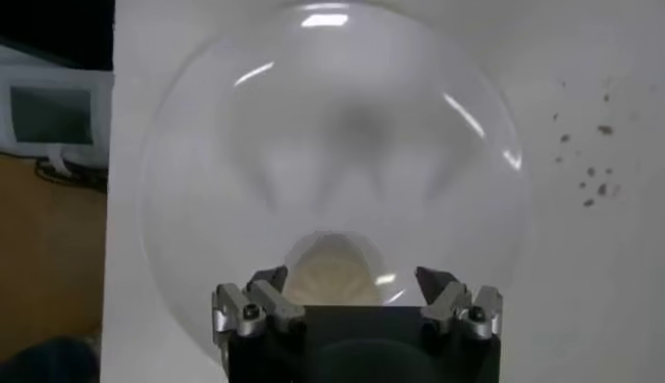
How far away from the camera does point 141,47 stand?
29.1 cm

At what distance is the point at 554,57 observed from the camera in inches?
12.44

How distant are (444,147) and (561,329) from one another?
0.673ft

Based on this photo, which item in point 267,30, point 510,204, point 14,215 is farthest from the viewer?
point 14,215

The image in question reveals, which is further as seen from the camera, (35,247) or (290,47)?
(35,247)

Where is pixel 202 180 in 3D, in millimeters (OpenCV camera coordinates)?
(-113, -10, 286)

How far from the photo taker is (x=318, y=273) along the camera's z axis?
0.278m

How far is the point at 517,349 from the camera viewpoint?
0.313m

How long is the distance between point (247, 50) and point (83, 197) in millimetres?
1031

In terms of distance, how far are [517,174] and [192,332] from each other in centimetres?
30.7

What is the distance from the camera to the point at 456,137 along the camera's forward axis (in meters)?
0.301

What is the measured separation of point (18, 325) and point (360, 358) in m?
1.351

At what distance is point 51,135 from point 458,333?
0.959 meters

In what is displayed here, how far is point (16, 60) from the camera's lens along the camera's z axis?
2.443 ft

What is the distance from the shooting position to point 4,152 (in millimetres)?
776

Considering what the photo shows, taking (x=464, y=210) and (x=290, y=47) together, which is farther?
(x=464, y=210)

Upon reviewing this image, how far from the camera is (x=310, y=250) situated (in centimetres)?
29.8

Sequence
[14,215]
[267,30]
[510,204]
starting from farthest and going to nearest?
[14,215], [510,204], [267,30]

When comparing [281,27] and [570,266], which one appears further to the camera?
[570,266]

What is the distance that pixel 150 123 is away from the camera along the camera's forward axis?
291mm

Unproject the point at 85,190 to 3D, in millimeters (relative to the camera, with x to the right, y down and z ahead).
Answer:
(-761, -6, 1023)

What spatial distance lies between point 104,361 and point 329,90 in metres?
0.302

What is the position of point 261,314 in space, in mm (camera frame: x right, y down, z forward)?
(-33, 53, 148)
